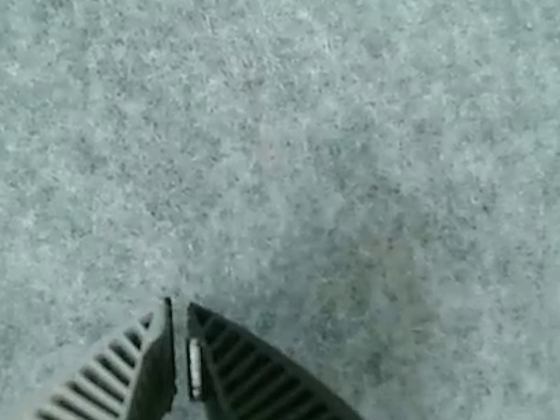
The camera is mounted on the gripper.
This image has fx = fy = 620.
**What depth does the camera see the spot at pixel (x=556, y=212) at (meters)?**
0.171 meters

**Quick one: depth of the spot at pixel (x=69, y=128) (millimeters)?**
139 millimeters

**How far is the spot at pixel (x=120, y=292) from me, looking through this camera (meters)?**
0.139 meters

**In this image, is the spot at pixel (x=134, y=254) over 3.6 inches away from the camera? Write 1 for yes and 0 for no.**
1

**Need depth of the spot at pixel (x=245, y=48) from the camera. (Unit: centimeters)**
15.2 centimeters

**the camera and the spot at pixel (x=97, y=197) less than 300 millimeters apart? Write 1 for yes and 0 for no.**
1

